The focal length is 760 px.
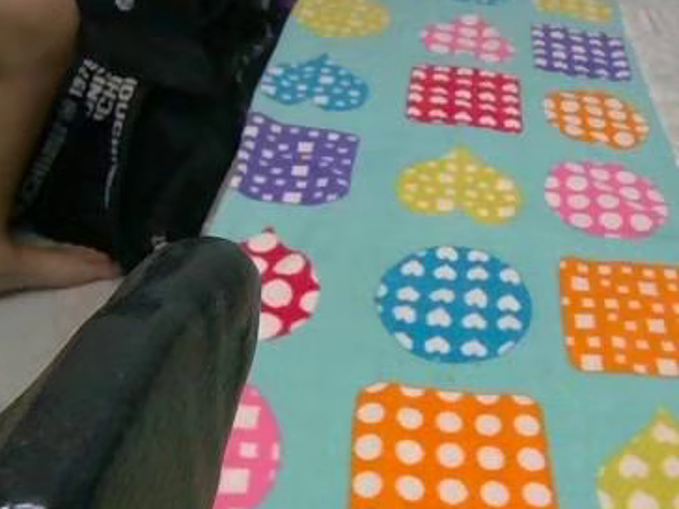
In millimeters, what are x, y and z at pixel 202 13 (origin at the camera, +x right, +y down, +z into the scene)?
(-188, -336, 1087)

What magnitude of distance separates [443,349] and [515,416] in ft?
0.26

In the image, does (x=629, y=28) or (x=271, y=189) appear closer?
(x=271, y=189)

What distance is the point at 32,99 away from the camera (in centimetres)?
93.4

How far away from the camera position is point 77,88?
1089 millimetres

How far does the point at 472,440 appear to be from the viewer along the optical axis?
1.667 ft

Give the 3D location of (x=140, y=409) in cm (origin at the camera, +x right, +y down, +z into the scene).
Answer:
(-1.7, 1.3, 6.8)

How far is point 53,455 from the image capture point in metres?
0.06

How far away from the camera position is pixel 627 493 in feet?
1.57

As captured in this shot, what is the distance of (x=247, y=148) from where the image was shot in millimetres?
761

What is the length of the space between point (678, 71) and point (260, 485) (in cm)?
78.7

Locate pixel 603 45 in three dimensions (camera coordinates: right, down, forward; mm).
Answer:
(357, -284, 984)

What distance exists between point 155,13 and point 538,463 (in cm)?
84.6

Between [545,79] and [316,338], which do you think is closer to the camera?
[316,338]

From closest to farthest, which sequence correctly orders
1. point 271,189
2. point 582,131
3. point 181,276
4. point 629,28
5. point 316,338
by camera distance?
point 181,276
point 316,338
point 271,189
point 582,131
point 629,28

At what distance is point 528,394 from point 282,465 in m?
0.18

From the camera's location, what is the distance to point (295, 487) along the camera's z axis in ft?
1.58

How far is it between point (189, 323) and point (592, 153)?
772 mm

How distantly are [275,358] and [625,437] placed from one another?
0.26 metres

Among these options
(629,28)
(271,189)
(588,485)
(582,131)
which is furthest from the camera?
(629,28)

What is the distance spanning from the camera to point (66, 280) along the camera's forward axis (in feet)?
3.78

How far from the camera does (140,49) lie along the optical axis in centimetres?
107.4

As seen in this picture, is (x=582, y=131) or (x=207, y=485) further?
(x=582, y=131)
